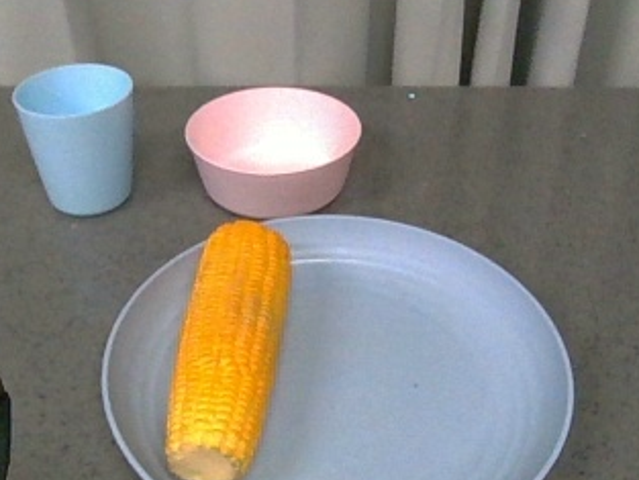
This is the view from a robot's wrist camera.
the depth at the corn at (x=229, y=348)? No need to be exact. ~38 centimeters
How far off is the plate at (x=419, y=389) from the corn at (x=229, y=348)? No need to be exact. ~10 centimeters
How far from the camera would you say point (x=321, y=39) is? No need to be exact. ~70 centimeters
the plate at (x=419, y=389) or point (x=566, y=223) nearer to camera the plate at (x=419, y=389)
How distant is point (x=382, y=444) from point (x=566, y=223)? No need to be exact. ~23 centimeters
nearer the camera? point (x=486, y=299) or point (x=382, y=444) point (x=382, y=444)
